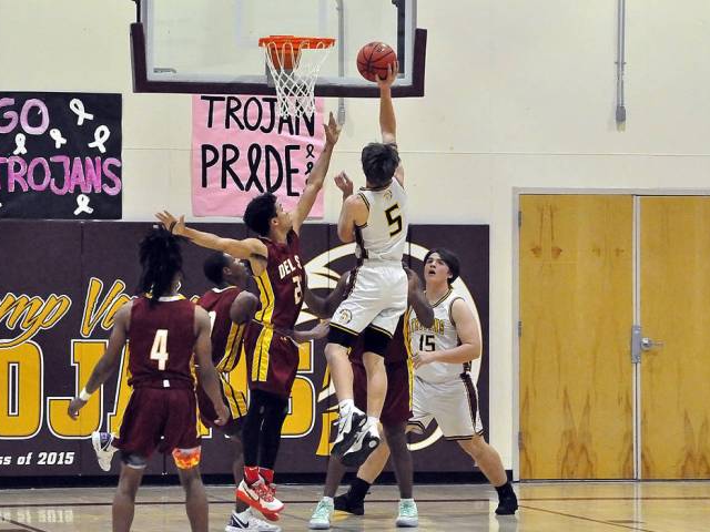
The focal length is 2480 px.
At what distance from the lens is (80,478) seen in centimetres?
2100

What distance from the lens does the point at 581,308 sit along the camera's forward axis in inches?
882

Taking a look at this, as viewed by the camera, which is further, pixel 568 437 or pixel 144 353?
pixel 568 437

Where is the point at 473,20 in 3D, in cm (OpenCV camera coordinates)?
(106, -220, 2220)

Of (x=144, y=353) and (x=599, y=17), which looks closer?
(x=144, y=353)

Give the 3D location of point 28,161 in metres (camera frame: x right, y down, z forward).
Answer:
(-2.75, -0.88, 20.88)

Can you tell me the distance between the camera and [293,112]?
68.4ft

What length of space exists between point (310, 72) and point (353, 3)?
978 mm

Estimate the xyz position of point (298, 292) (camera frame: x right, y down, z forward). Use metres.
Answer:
(-0.35, 0.16, 15.38)

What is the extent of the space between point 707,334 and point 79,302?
5.83 meters

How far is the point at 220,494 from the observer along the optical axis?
20.1 metres

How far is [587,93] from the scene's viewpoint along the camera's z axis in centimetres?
2246

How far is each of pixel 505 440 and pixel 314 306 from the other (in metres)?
6.49

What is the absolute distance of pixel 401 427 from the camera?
16420 millimetres

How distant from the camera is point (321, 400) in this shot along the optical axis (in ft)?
70.7

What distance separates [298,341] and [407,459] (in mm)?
1637

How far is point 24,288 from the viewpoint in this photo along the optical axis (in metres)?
20.8

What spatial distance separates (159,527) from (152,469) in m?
4.72

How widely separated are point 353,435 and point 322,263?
7138 mm

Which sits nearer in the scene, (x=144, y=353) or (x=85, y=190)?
(x=144, y=353)

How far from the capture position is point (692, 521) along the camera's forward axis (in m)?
17.3
